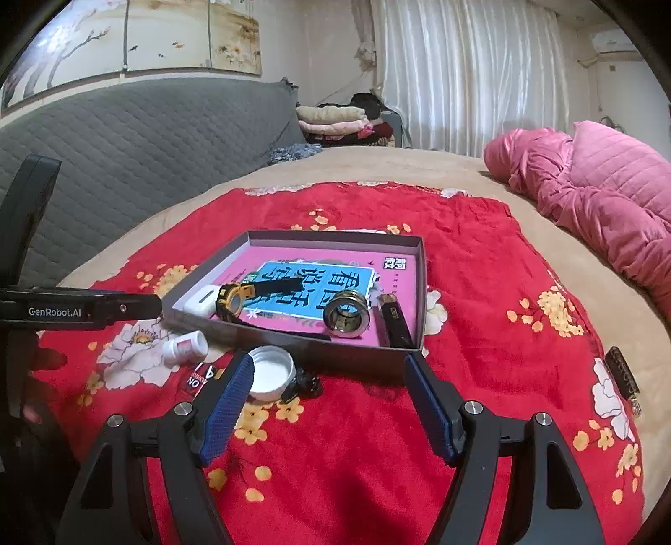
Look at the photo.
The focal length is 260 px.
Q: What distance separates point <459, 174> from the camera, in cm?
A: About 88.5 cm
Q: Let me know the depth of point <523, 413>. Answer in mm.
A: About 157 mm
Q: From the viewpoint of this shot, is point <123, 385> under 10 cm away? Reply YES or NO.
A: NO
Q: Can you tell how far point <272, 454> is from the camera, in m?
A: About 0.161 m
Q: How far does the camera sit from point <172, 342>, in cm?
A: About 23.2 cm
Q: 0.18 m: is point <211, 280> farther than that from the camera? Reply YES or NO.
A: YES
